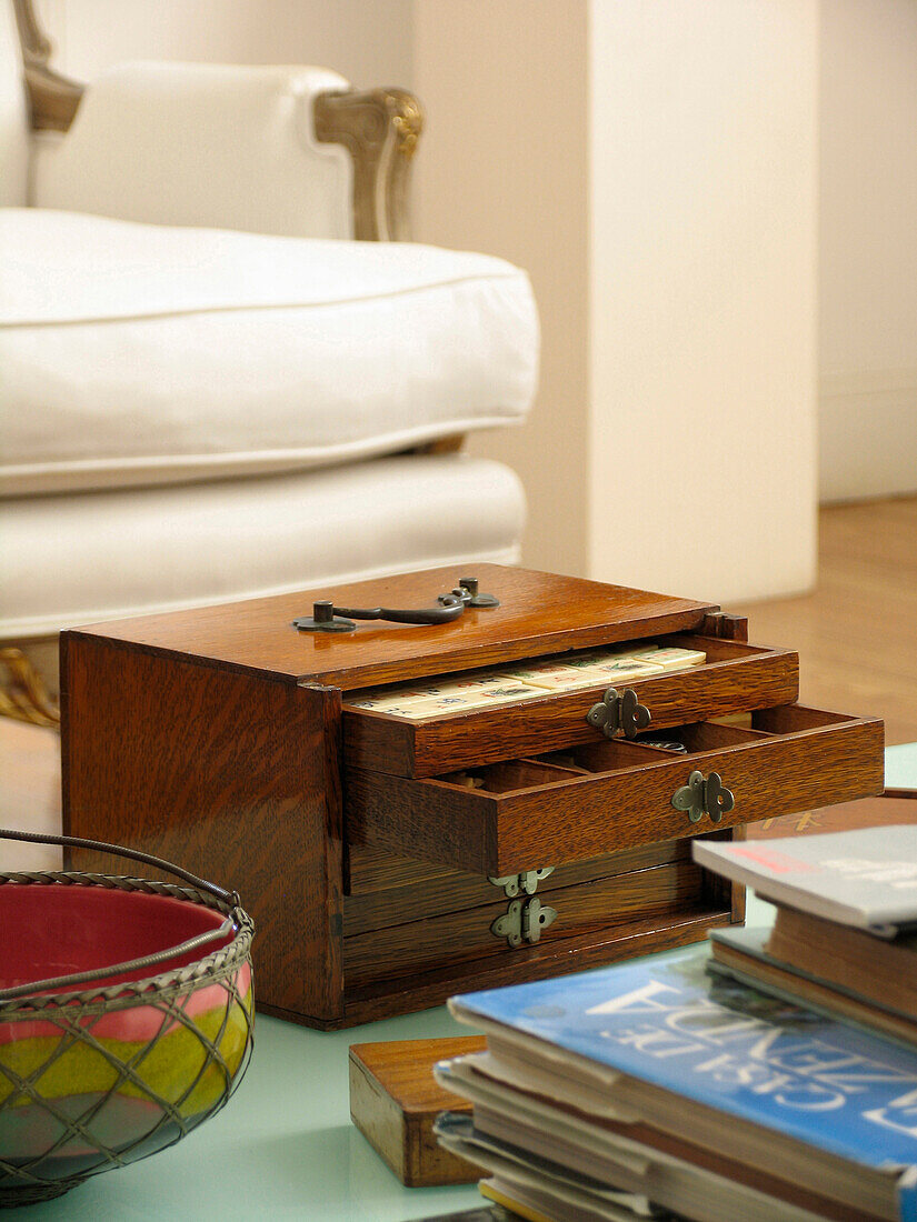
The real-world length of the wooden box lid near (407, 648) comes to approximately 0.298 m.
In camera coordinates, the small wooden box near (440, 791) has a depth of 1.059 m.
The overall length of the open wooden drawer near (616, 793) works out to 0.227 m.
